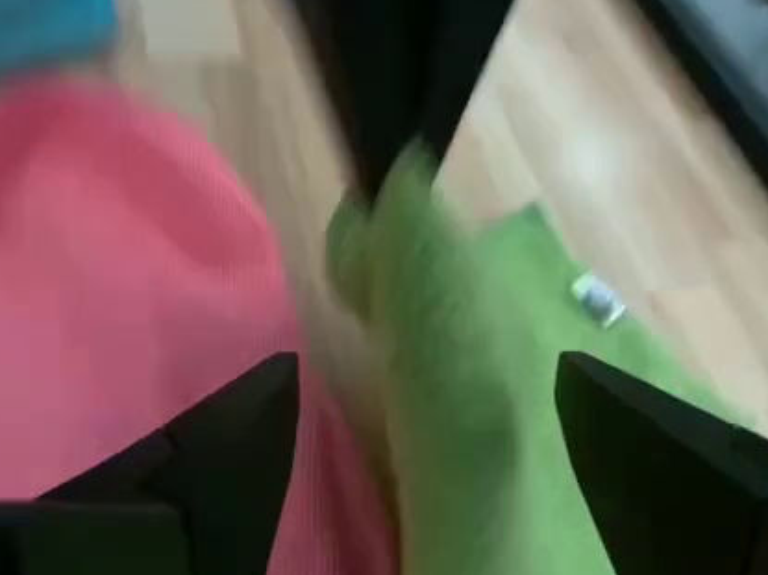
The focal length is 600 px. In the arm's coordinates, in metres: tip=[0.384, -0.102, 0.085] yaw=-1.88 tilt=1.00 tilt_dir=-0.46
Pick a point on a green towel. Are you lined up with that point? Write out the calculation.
Green towel: at (489, 461)
Going straight down, the gripper lands at: (422, 391)
Error right in the picture ~ 0.015 m
Error up in the picture ~ -0.010 m
Picture right, in the arm's axes = (cos(yaw), sin(yaw)) = (cos(-1.88), sin(-1.88)) = (-0.304, -0.953)
Picture up, in the arm's axes = (-sin(yaw), cos(yaw)) = (0.953, -0.304)
Move = error right * picture right + error up * picture up = 0.015 * (-0.304, -0.953) + (-0.010) * (0.953, -0.304) = (-0.014, -0.011) m
Goal = tip + move = (0.384, -0.102) + (-0.014, -0.011) = (0.370, -0.113) m
Distance to move = sqrt((-0.014)**2 + (-0.011)**2) = 0.018 m
Lined up (within 0.02 m)? 0.018 < 0.02, so yes
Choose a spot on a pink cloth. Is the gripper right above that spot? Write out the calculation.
Pink cloth: at (111, 304)
Going straight down, the gripper lands at: (422, 391)
Error right in the picture ~ -0.072 m
Error up in the picture ~ 0.037 m
Picture right, in the arm's axes = (cos(yaw), sin(yaw)) = (cos(-1.88), sin(-1.88)) = (-0.304, -0.953)
Picture up, in the arm's axes = (-sin(yaw), cos(yaw)) = (0.953, -0.304)
Move = error right * picture right + error up * picture up = -0.072 * (-0.304, -0.953) + 0.037 * (0.953, -0.304) = (0.057, 0.057) m
Goal = tip + move = (0.384, -0.102) + (0.057, 0.057) = (0.441, -0.045) m
Distance to move = sqrt(0.057**2 + 0.057**2) = 0.081 m
Lined up (within 0.02 m)? 0.081 >= 0.02, so no
